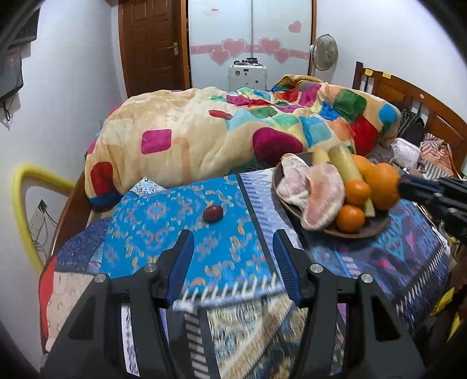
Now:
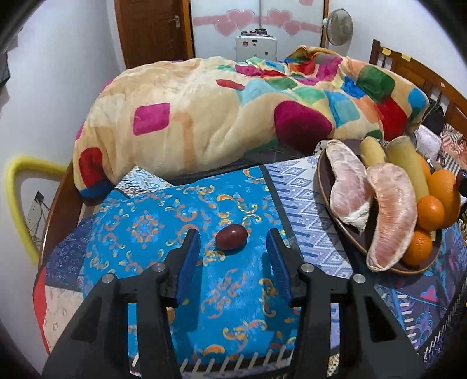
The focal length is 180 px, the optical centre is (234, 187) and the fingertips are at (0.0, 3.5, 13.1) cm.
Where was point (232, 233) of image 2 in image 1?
[214, 209]
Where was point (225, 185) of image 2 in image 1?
[211, 185]
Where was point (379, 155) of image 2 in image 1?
[323, 160]
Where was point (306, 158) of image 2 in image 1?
[270, 168]
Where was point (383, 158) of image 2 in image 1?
[325, 162]
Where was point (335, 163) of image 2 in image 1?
[286, 168]
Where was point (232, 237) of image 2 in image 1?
[213, 211]
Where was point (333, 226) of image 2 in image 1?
[282, 207]
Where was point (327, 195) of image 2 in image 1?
[276, 187]
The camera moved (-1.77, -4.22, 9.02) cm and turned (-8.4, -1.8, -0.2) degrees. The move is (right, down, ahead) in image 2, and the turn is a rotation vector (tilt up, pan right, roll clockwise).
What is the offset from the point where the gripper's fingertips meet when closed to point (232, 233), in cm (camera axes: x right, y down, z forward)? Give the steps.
Match in image 1: (214, 209)
Lens distortion: small
With the camera's turn undone = (214, 209) rotated by (8.4, 1.8, 0.2) degrees = (220, 182)
Parallax in y = 182 - 233 = -51 px
Pixels from centre = 182 - 187 = -5 px
Depth = (focal length * move down - pixels from centre * move ahead) / parallax = (180 * (-4.22) - (-5) * 9.02) / (-51) = (-759.6 - (-45.1)) / (-51) = -714.5 / (-51) = 14.0 cm
Right of the camera = (x - centre x) * depth / focal length = (232 - 234) * 14.0 / 180 = -0.2 cm
Down from the camera = (y - centre y) * depth / focal length = (233 - 187) * 14.0 / 180 = 3.6 cm
Offset = (right, down, depth) - fingertips = (-0.2, 3.6, 14.0) - (0.0, 3.5, 13.1) = (-0.2, 0.1, 0.9) cm
Between the fingers? maybe
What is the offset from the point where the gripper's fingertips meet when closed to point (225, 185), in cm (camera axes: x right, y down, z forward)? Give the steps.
Match in image 1: (211, 185)
Lens distortion: small
With the camera's turn undone = (211, 185) rotated by (8.4, 1.8, 0.2) degrees = (217, 158)
Parallax in y = 158 - 185 = -27 px
Pixels from centre = 158 - 187 = -29 px
Depth = (focal length * move down - pixels from centre * move ahead) / parallax = (180 * (-4.22) - (-29) * 9.02) / (-27) = (-759.6 - (-261.58)) / (-27) = -498.02 / (-27) = 18.4 cm
Right of the camera = (x - centre x) * depth / focal length = (225 - 234) * 18.4 / 180 = -0.9 cm
Down from the camera = (y - centre y) * depth / focal length = (185 - 187) * 18.4 / 180 = -0.2 cm
Offset = (right, down, depth) - fingertips = (-0.9, -0.2, 18.4) - (0.0, 3.5, 13.1) = (-0.9, -3.7, 5.3) cm
Between the fingers? no
